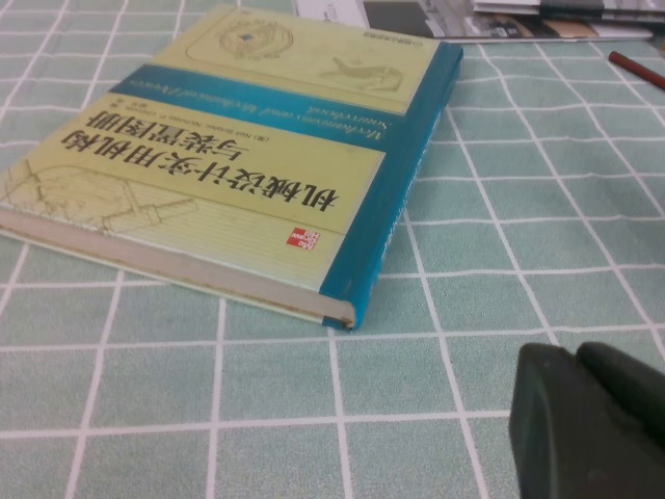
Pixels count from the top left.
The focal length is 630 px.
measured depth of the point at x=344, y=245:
29 cm.
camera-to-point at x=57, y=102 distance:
42 cm.
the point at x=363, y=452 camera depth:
24 cm.
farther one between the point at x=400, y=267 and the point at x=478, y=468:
The point at x=400, y=267.
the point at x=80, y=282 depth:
30 cm.
